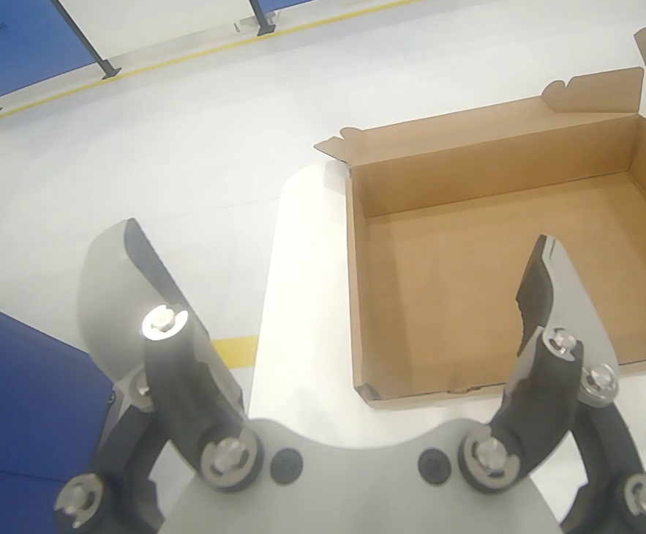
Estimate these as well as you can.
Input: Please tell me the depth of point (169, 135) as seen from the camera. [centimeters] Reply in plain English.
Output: In camera coordinates, point (169, 135) has a depth of 214.1 centimeters.
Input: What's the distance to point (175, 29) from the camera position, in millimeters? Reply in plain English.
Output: The depth of point (175, 29) is 2759 millimeters.
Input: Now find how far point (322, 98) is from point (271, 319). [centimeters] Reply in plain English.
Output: Going straight from point (271, 319) to point (322, 98) covers 183.5 centimeters.
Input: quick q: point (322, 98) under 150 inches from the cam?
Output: yes
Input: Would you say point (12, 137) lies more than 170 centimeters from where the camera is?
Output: yes
